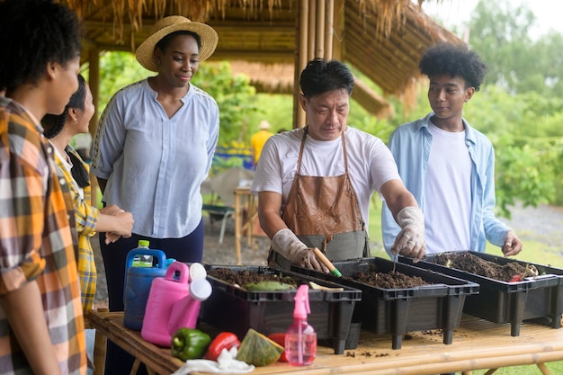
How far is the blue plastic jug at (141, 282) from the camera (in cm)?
229.1
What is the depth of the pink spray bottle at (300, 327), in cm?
202.5
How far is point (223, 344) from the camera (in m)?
2.018
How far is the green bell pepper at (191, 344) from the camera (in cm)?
202.9
